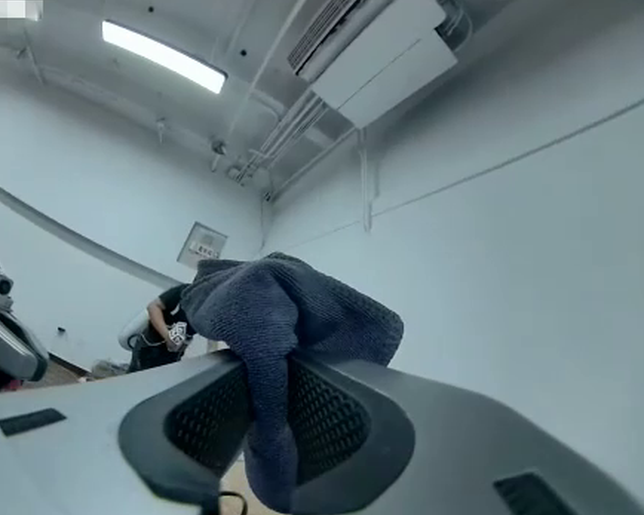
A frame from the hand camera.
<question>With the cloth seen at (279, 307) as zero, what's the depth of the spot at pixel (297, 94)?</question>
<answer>It's 1.79 metres farther away.</answer>
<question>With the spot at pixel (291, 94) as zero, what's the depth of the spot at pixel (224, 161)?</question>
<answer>It's 0.62 metres farther away.</answer>
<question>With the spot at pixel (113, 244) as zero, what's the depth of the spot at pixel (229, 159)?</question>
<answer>It's 0.69 metres farther away.</answer>
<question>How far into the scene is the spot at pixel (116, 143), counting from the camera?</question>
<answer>Looks like 1.77 metres.</answer>
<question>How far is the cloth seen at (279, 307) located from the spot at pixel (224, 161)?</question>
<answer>Estimated: 2.97 metres.</answer>
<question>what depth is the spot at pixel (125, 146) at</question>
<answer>It's roughly 1.85 metres from the lens.</answer>
